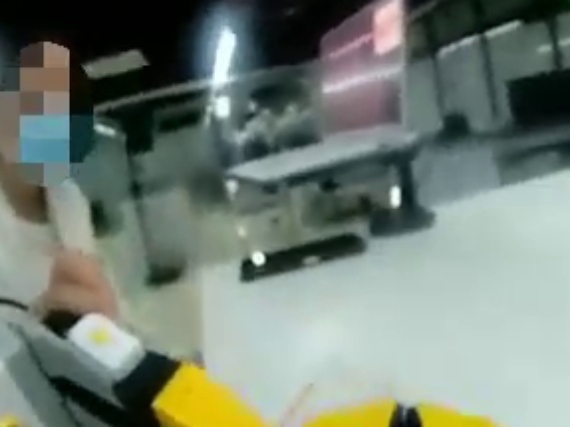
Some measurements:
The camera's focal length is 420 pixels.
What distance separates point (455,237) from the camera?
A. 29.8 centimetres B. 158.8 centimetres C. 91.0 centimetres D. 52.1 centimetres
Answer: D
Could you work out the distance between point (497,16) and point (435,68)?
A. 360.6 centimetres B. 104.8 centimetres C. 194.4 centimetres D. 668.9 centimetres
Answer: B
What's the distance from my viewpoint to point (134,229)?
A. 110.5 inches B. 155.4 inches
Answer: B
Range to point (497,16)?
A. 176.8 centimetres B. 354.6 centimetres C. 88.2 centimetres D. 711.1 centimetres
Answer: B
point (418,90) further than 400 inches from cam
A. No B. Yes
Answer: A
